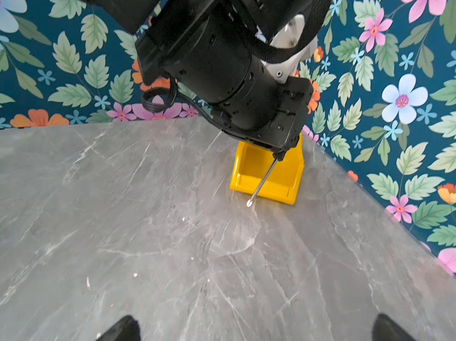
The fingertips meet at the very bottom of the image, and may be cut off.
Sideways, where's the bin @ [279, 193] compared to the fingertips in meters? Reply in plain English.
The left-right offset of the bin @ [279, 193] with respect to the end effector is 0.055 m to the right.
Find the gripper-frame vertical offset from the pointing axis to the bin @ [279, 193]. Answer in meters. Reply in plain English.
In gripper coordinates, the vertical correction needed to align with the bin @ [279, 193] is 0.102 m down.
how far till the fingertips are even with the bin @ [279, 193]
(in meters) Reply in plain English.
Moving straight along its axis, the tool tip reaches the level of the bin @ [279, 193] after 0.310 m.
